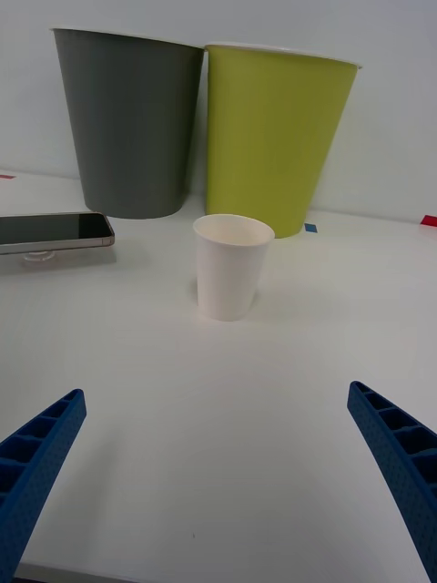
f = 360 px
I need to know which of the surface at (252, 520) and the surface at (141, 143) is farther from the camera. Answer: the surface at (141, 143)
what depth is the surface at (180, 340) at Answer: 0.307 metres
What is the distance between the camera and the surface at (365, 141)? Answer: 0.595 metres
Tell me the distance between the camera and the surface at (148, 221). Answer: 0.532 metres
Measure the straight-line distance from the surface at (252, 520) to the surface at (148, 221). Answer: 0.429 metres
Give me the range from the camera to the surface at (157, 68). Answer: 0.424 metres
Is the surface at (325, 291) more distant from the camera than 0.2 metres? Return a boolean. Answer: true
